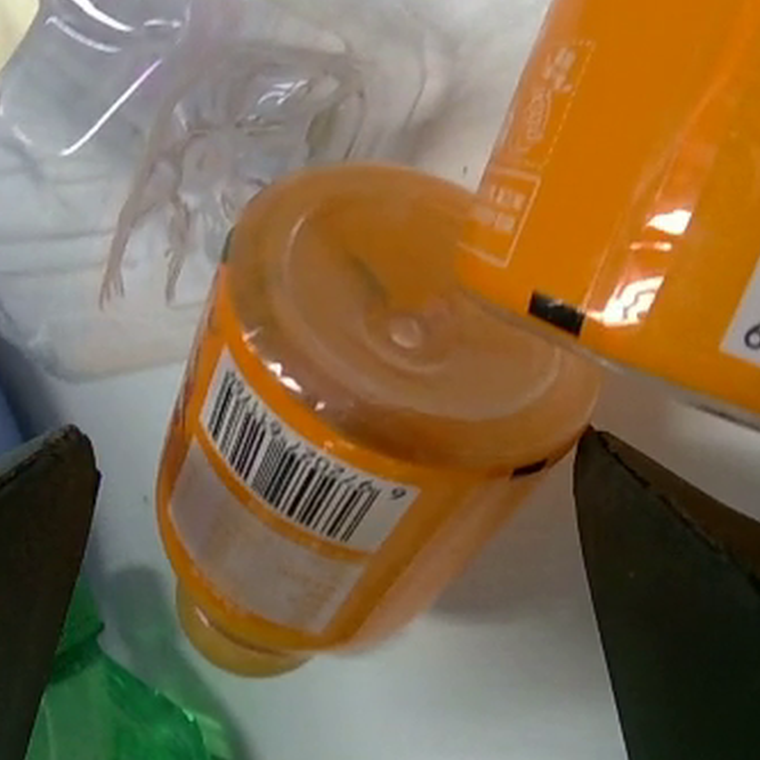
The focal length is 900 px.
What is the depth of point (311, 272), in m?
0.120
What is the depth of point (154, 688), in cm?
26.2
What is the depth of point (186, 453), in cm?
12.7
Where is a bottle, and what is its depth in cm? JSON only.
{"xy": [364, 421], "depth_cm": 10.9}
